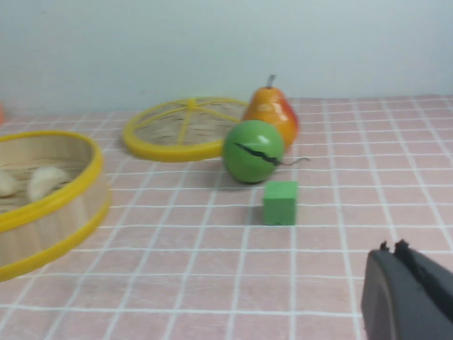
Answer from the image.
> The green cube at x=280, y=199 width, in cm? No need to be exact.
Just about 3 cm.
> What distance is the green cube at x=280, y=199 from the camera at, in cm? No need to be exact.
The depth is 44 cm.
